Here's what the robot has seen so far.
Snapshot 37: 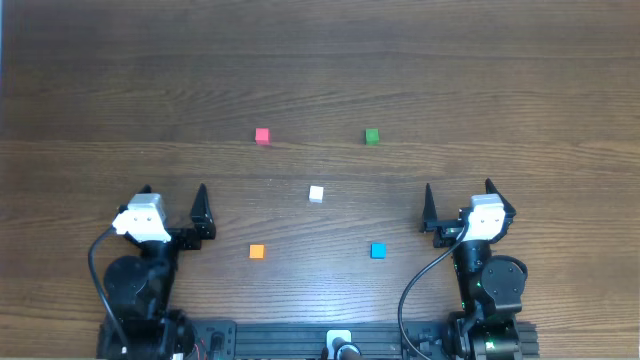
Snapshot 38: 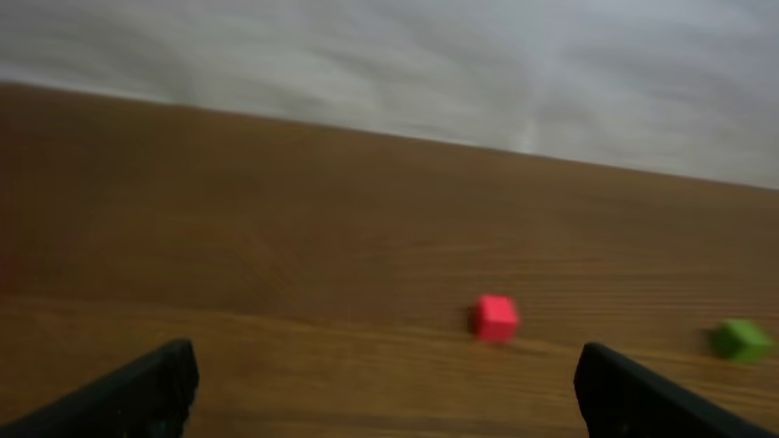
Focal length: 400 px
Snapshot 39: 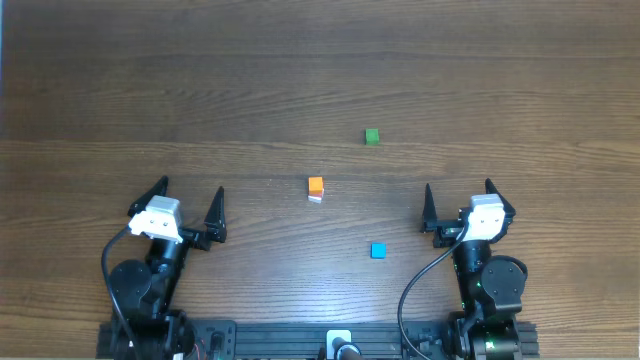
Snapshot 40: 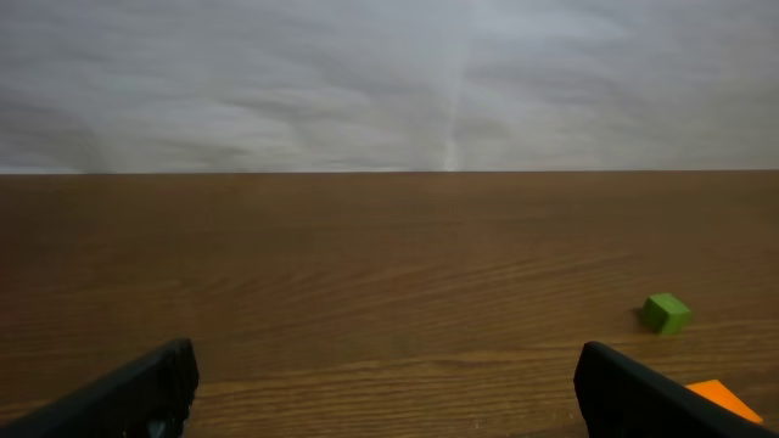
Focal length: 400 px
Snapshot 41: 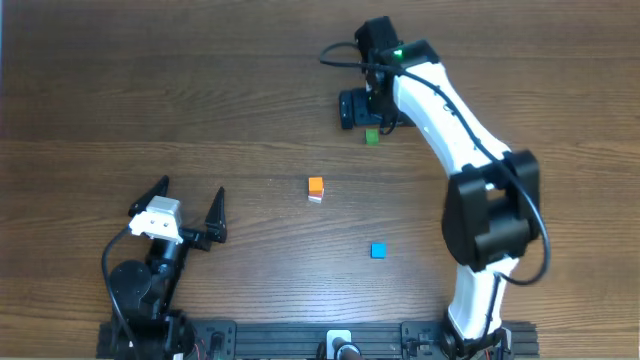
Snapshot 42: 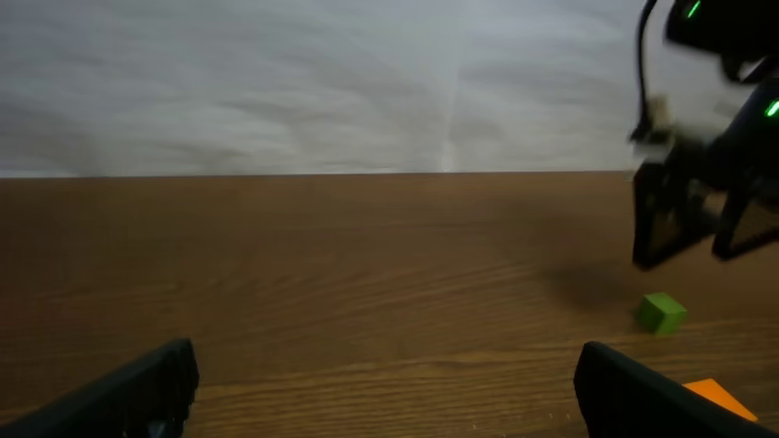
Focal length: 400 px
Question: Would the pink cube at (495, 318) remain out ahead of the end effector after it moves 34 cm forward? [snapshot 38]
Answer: no

